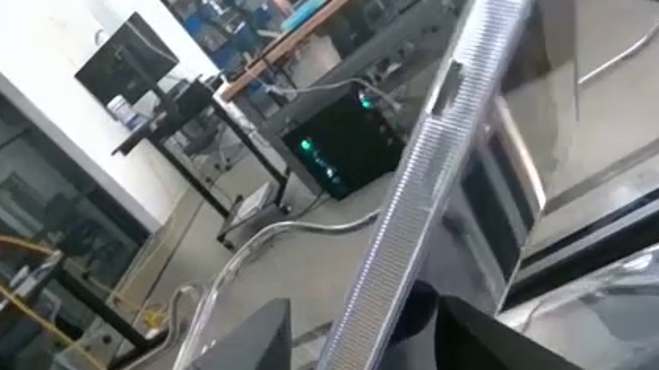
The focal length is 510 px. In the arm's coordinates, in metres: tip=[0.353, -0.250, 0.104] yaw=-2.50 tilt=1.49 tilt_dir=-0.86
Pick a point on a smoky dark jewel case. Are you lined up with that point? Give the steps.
Smoky dark jewel case: at (409, 244)
Spot straight below the gripper: (409, 362)
Error right in the picture: about 0.019 m
Error up in the picture: about -0.006 m (as if seen from straight overhead; perspective puts the point's pixel above the landing spot)
Picture right, in the arm's axes = (cos(yaw), sin(yaw)) = (cos(-2.50), sin(-2.50)) = (-0.801, -0.598)
Picture up, in the arm's axes = (-sin(yaw), cos(yaw)) = (0.598, -0.801)
Move = error right * picture right + error up * picture up = 0.019 * (-0.801, -0.598) + (-0.006) * (0.598, -0.801) = (-0.019, -0.007) m
Goal = tip + move = (0.353, -0.250) + (-0.019, -0.007) = (0.334, -0.257) m
Distance to move = sqrt((-0.019)^2 + (-0.007)^2) = 0.02025 m
Lined up (within 0.02 m)? 0.02025 >= 0.02, so no
